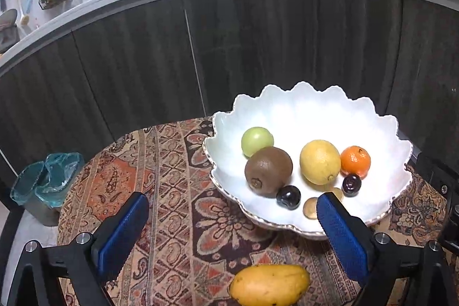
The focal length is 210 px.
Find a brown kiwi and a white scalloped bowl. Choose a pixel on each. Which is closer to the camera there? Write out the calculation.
Brown kiwi: at (268, 170), depth ~ 24.2 cm
White scalloped bowl: at (301, 115), depth ~ 36.4 cm
Compare the depths: 24.2 < 36.4
Closer: brown kiwi
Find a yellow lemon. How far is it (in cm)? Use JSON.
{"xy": [321, 162], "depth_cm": 23.6}
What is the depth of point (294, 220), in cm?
22.1
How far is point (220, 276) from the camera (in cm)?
19.1
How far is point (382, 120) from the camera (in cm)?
27.4
